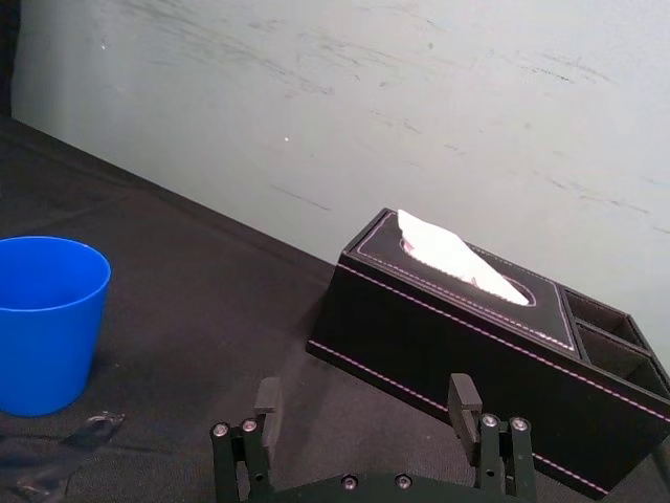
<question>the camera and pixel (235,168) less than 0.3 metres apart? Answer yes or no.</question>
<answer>no</answer>
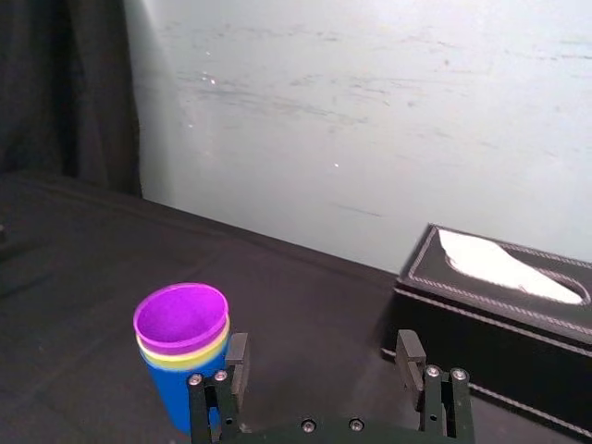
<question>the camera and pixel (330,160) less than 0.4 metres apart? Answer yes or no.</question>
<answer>no</answer>
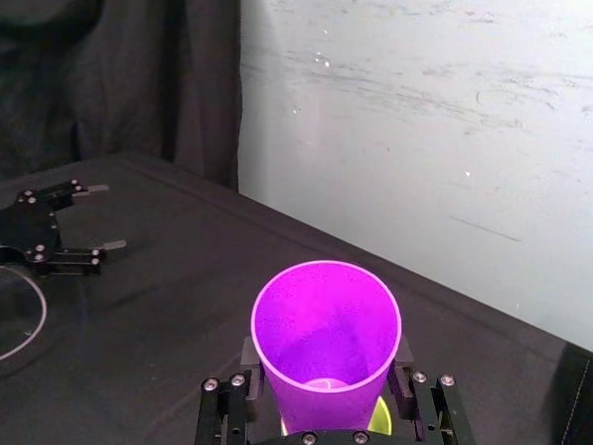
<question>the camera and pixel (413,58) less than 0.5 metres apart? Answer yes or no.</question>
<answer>no</answer>
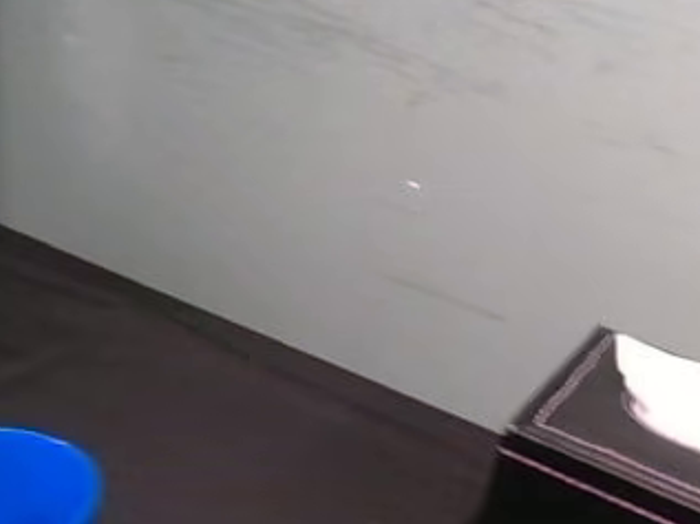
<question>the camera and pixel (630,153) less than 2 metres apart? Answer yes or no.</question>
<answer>yes</answer>
